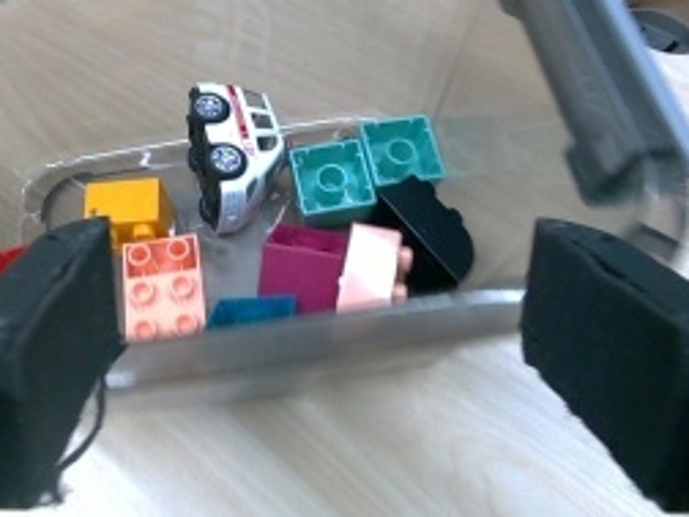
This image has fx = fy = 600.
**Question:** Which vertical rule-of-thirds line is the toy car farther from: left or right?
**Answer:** right

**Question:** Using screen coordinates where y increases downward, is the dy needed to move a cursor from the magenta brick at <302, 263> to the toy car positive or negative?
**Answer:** negative

